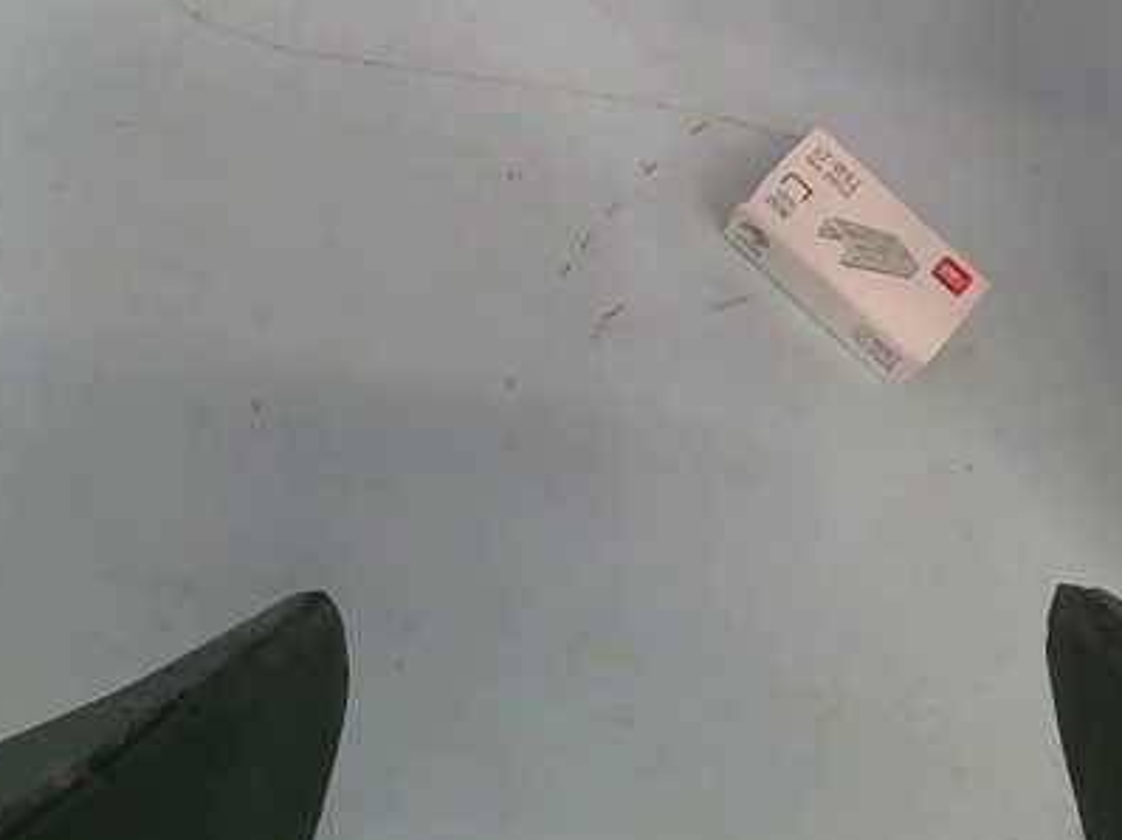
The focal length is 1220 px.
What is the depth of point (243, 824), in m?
0.117
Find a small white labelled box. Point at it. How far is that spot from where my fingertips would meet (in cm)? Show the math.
Where the fingertips would meet: at (695, 622), depth ≈ 14.9 cm
Small white labelled box: at (821, 226), depth ≈ 26.8 cm
Ahead = object depth − fingertip depth = 26.8 − 14.9 = 11.9 cm
Right of the fingertips ≈ 2.7 cm
Down from the fingertips ≈ -7.3 cm
Total distance = √(ahead² + right² + down²) = √(11.9² + 2.7² + (-7.3)²) = 14.2 cm
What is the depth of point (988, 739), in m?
0.254
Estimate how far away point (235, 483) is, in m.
0.225
